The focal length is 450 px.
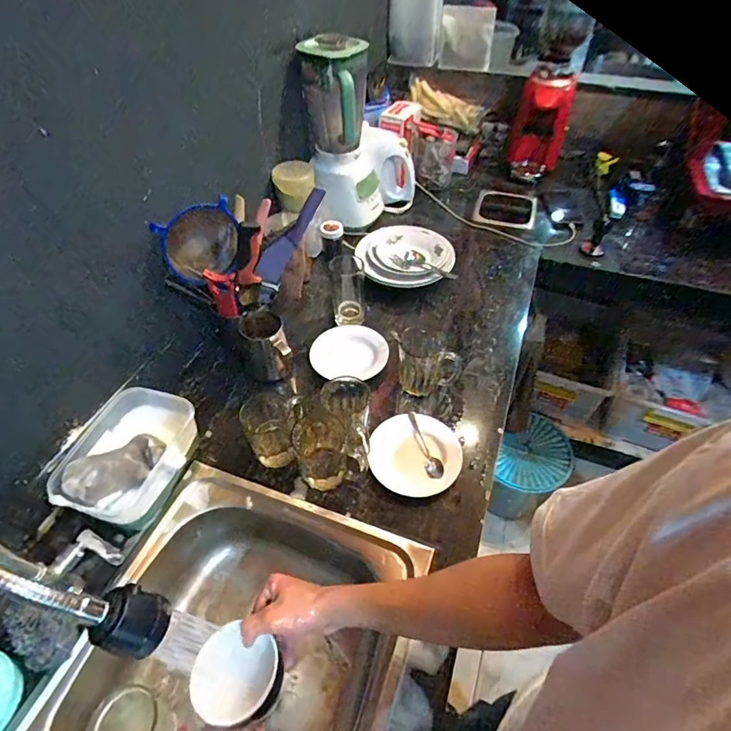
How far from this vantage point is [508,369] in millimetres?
862

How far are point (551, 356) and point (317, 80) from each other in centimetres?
110.2

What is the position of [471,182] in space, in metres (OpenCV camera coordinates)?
(0.327, -0.564, 1.381)

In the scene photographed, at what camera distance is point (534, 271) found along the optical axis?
3.558 feet

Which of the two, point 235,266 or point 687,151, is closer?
point 235,266

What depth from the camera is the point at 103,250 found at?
703 millimetres

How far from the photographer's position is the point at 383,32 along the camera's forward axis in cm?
130.0

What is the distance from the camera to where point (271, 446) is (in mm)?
695

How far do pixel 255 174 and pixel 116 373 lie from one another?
479 mm

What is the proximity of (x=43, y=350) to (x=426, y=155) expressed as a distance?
1.02 metres

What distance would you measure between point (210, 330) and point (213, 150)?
1.084ft

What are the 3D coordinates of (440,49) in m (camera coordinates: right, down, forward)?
(0.213, -0.899, 1.275)

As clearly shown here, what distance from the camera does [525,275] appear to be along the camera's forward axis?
1069mm

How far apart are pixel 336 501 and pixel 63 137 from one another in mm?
643

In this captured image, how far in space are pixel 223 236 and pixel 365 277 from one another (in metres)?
0.30

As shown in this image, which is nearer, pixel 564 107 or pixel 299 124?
pixel 299 124

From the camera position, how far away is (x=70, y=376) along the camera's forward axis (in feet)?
2.35

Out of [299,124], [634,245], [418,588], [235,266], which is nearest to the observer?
[418,588]

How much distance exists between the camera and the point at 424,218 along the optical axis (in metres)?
1.26

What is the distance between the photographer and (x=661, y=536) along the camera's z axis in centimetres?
26.3

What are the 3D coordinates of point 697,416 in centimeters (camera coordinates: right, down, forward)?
(101.5, 15.5, 136.9)

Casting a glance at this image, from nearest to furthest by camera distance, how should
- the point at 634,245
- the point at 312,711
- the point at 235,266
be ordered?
1. the point at 312,711
2. the point at 235,266
3. the point at 634,245

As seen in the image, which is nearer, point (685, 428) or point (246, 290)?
point (246, 290)
